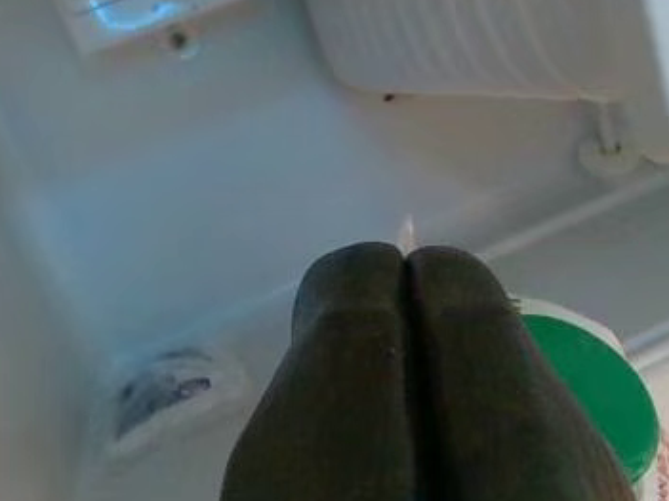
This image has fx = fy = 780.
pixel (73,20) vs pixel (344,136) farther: pixel (344,136)
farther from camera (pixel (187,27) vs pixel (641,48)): pixel (187,27)
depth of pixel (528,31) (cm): 15.8
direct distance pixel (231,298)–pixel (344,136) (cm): 9.0
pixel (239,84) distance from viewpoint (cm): 33.7
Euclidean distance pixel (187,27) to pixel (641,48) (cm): 24.4
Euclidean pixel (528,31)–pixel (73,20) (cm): 19.3
